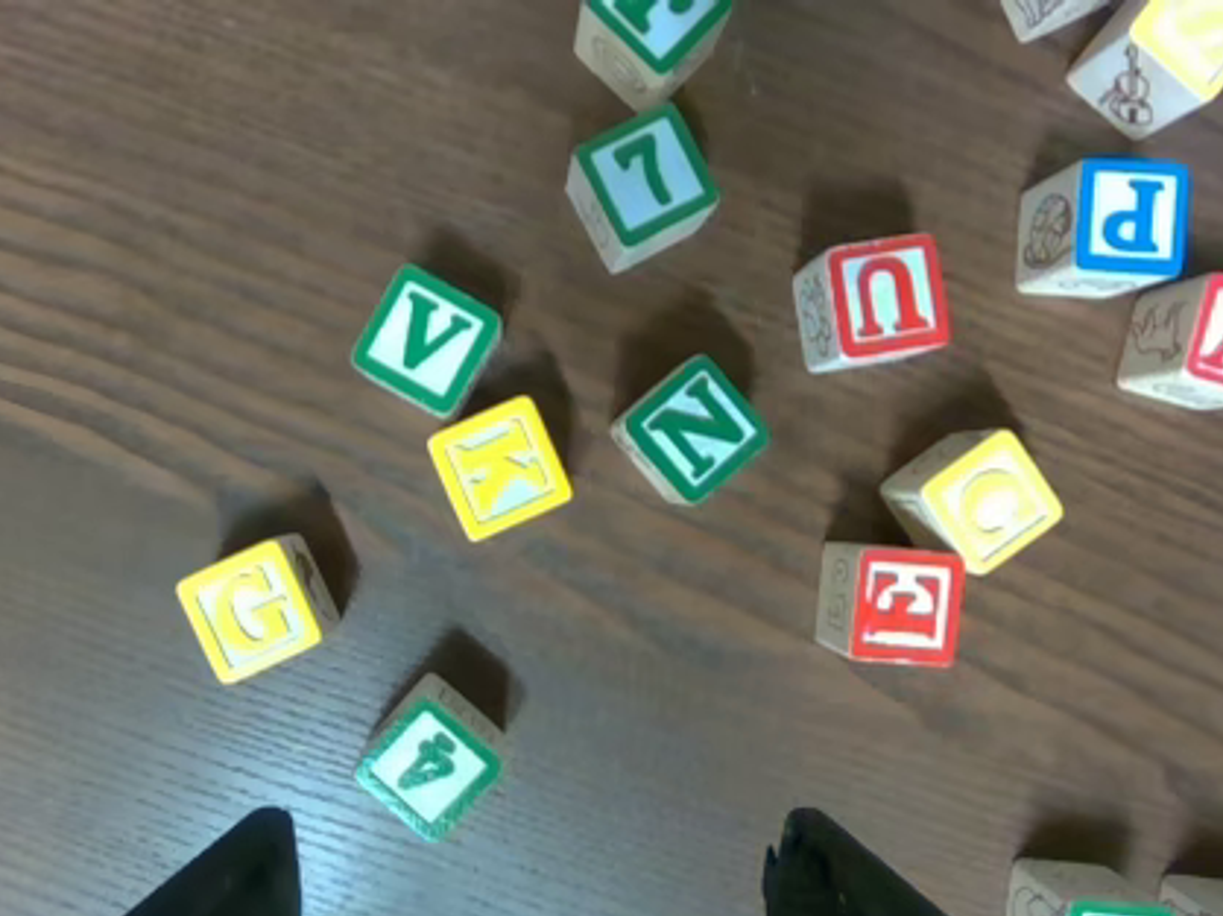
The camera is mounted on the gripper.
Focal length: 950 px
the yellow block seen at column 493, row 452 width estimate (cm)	2.9
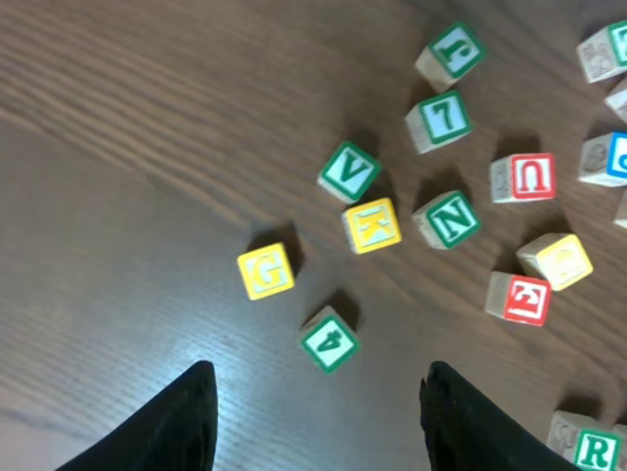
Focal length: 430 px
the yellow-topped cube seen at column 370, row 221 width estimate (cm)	3.2
